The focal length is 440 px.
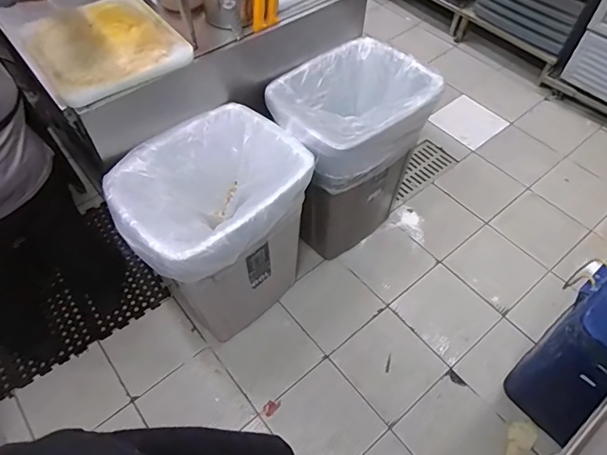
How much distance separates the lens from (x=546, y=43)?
2.236 meters

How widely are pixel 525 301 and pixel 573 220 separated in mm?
480

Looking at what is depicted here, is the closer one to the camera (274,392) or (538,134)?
(274,392)

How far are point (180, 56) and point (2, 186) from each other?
0.520 metres

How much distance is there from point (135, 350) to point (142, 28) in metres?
1.086

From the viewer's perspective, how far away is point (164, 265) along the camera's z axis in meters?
1.024

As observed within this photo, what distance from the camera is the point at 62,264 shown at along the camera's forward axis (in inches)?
68.48

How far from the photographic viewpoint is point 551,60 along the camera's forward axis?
2.234 meters

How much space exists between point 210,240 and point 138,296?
0.811m

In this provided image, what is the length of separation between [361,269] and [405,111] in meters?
0.698

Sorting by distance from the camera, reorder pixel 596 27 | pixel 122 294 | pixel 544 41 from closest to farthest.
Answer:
1. pixel 122 294
2. pixel 596 27
3. pixel 544 41

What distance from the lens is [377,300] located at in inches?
65.64

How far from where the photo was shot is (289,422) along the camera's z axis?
141.9 centimetres

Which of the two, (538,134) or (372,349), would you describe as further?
(538,134)

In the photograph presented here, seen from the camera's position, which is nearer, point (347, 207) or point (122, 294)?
point (347, 207)

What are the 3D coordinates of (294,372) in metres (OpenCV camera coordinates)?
(-0.032, 0.507, 1.515)

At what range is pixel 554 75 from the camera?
2.239 m

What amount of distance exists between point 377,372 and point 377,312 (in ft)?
0.723

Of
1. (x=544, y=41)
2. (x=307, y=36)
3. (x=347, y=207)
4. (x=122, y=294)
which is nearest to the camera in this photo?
(x=307, y=36)

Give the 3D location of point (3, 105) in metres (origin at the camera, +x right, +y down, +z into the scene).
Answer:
(-0.619, -0.251, 0.880)

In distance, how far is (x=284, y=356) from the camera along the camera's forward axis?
1.550 meters

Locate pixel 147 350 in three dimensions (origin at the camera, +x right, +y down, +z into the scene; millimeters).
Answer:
(-572, 452, 1577)

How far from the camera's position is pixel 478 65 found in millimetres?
2530
